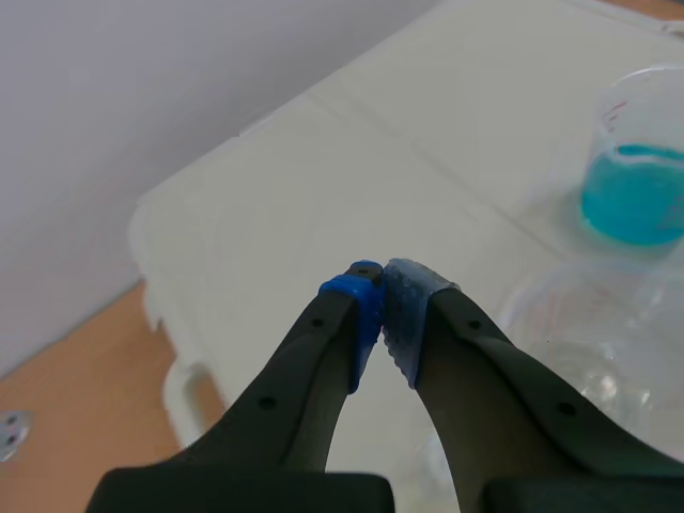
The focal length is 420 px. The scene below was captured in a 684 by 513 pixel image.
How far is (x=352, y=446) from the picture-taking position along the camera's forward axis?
266mm

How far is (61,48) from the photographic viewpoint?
437 millimetres

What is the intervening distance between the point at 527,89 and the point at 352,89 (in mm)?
179

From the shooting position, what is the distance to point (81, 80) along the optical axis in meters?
0.464

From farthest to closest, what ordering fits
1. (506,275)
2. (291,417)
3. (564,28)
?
(564,28), (506,275), (291,417)

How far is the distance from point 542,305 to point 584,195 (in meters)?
0.088

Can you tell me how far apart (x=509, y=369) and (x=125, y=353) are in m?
0.656

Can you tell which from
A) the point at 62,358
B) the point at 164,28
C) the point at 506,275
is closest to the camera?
the point at 506,275

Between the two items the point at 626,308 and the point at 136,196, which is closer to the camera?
the point at 626,308

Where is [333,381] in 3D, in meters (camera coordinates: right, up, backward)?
(-0.003, -0.025, -0.090)

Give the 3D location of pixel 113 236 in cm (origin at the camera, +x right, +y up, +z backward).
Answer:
(-33.5, 4.2, -60.4)

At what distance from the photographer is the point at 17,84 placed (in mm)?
435

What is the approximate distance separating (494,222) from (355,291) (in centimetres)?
25.3

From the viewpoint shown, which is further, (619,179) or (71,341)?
(71,341)

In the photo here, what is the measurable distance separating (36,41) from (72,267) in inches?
11.79

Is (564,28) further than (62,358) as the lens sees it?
No

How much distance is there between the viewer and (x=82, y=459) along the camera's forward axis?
0.544m

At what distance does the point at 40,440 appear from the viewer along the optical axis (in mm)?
573

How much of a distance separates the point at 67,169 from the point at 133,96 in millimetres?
121

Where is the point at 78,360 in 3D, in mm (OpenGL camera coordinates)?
(-403, -144, -628)

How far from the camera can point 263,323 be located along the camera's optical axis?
330 millimetres

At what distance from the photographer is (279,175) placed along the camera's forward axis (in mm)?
416

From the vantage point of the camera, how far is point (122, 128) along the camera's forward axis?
521mm
